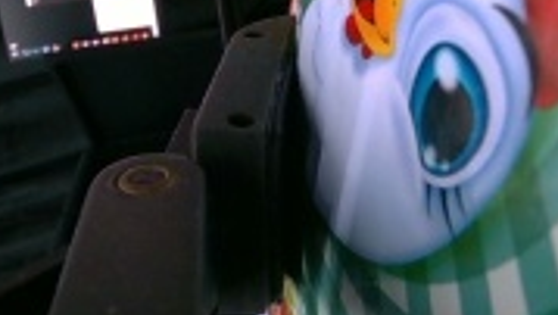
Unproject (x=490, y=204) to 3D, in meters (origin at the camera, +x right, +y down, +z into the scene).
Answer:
(0.020, 0.004, 0.063)

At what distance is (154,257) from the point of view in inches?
2.91

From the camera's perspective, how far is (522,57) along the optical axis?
5.8cm

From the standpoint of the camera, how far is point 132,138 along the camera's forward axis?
81.04 inches

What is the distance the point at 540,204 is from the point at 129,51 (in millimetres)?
1901

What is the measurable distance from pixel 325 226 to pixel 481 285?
2.8cm

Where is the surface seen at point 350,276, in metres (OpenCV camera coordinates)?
(0.009, 0.014, 0.085)

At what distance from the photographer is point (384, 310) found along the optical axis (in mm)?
79

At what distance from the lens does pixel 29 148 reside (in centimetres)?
221.5

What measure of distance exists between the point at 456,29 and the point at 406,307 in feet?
0.102

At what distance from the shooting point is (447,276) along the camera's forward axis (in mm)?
69

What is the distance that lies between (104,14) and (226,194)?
5.491 ft

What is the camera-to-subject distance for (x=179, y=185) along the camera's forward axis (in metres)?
0.085

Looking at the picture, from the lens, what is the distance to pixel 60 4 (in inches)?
65.60

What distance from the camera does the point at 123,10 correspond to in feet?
5.490

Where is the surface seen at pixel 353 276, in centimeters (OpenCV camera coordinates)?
(0.9, 1.4, 8.4)

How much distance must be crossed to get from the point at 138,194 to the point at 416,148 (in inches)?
1.32
